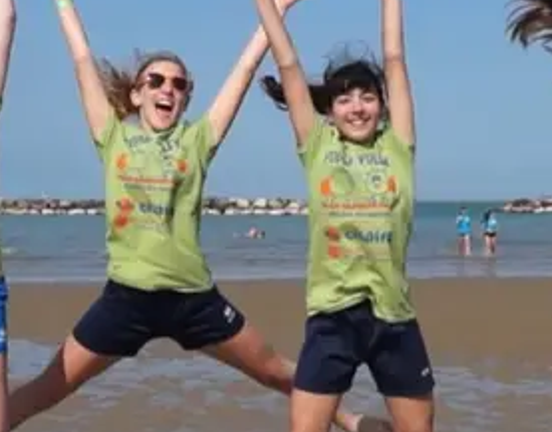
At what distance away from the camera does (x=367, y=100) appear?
5698 mm

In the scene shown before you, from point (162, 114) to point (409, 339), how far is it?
166 centimetres

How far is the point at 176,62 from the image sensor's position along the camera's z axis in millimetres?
6204

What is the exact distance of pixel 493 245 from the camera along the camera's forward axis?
40442mm

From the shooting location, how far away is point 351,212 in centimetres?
547

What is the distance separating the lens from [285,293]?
67.4ft

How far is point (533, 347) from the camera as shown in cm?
1445

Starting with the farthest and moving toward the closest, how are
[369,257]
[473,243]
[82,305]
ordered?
1. [473,243]
2. [82,305]
3. [369,257]

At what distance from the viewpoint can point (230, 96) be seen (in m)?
6.15

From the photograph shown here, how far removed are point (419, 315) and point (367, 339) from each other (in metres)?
11.5

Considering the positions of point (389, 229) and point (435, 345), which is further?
point (435, 345)

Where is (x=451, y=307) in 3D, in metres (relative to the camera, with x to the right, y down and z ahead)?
(2.49, 1.30, 17.69)

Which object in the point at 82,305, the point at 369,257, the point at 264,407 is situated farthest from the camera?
the point at 82,305

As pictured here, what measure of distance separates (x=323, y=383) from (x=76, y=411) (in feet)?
19.8

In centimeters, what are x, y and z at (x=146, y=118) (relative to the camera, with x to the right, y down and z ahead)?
(-62, -47, 615)

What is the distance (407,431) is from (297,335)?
35.4 feet

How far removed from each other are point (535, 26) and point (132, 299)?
7.71 ft

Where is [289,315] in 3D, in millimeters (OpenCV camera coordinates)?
(203, 1444, 18130)

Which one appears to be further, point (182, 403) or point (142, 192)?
point (182, 403)

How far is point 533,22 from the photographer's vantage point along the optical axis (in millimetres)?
6117

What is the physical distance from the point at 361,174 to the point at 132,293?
1242 mm

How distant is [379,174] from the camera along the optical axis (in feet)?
18.3

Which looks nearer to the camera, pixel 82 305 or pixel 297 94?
pixel 297 94
